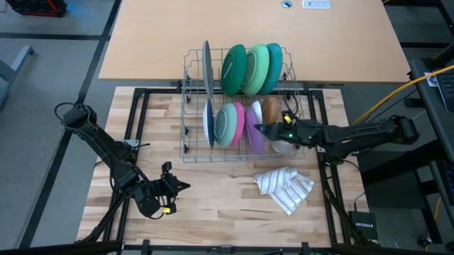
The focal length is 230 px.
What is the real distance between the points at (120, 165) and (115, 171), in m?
0.022
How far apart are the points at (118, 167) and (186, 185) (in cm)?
26.3
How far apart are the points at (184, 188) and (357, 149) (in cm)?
66.4
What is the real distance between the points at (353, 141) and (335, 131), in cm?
17.1
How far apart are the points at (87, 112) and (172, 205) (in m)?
0.404
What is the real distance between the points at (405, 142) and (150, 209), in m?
0.830
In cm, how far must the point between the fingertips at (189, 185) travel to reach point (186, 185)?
1.4
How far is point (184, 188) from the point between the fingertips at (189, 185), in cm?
2.9
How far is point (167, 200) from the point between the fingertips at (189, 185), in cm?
10.3
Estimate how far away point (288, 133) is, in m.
0.784
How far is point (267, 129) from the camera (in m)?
0.808
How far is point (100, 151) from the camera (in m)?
0.675
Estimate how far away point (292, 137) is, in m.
0.780
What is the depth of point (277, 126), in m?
0.731
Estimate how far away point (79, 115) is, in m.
0.700
